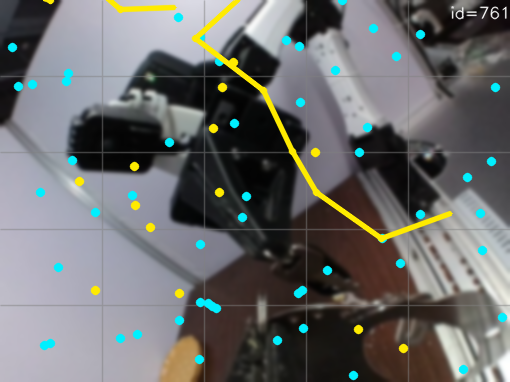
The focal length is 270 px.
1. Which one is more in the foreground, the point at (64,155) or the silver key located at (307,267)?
The silver key located at (307,267)
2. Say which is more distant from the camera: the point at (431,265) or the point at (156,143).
The point at (431,265)
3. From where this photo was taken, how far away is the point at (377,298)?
378 millimetres
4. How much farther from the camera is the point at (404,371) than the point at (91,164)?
135 millimetres
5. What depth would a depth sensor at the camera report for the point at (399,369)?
271 millimetres
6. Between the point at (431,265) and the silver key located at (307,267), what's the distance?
325 millimetres
